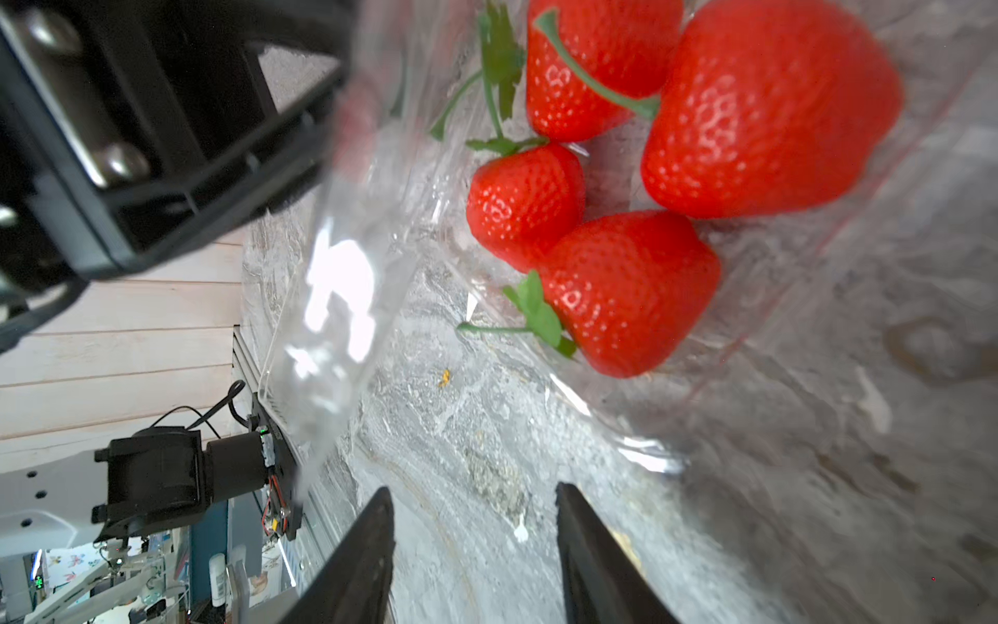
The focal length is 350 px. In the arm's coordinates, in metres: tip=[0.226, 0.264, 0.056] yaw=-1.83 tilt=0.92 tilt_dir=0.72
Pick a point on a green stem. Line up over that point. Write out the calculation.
Green stem: at (549, 24)
Going straight down, the gripper lands at: (574, 457)
Offset right in the picture: about 0.017 m, ignoring height (the point only appears left of the landing spot because of the viewpoint)
Offset up in the picture: about 0.116 m
Picture right, in the arm's axes = (cos(yaw), sin(yaw)) = (cos(-1.83), sin(-1.83)) = (-0.256, -0.967)
Picture up, in the arm's axes = (-sin(yaw), cos(yaw)) = (0.967, -0.256)
Move = offset right * picture right + offset up * picture up = 0.017 * (-0.256, -0.967) + 0.116 * (0.967, -0.256) = (0.108, -0.046) m
Target = tip + move = (0.226, 0.264) + (0.108, -0.046) = (0.334, 0.218) m
Distance to move = sqrt(0.108^2 + (-0.046)^2) = 0.117 m
Lined up to begin with (within 0.02 m)? 0.117 >= 0.02, so no
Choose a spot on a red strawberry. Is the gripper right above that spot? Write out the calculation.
Red strawberry: at (528, 189)
Going straight down, the gripper lands at: (574, 457)
Offset right in the picture: about 0.004 m
Offset up in the picture: about 0.083 m
Picture right, in the arm's axes = (cos(yaw), sin(yaw)) = (cos(-1.83), sin(-1.83)) = (-0.256, -0.967)
Picture up, in the arm's axes = (-sin(yaw), cos(yaw)) = (0.967, -0.256)
Move = offset right * picture right + offset up * picture up = 0.004 * (-0.256, -0.967) + 0.083 * (0.967, -0.256) = (0.079, -0.025) m
Target = tip + move = (0.226, 0.264) + (0.079, -0.025) = (0.305, 0.239) m
Distance to move = sqrt(0.079^2 + (-0.025)^2) = 0.083 m
Lined up (within 0.02 m)? 0.083 >= 0.02, so no
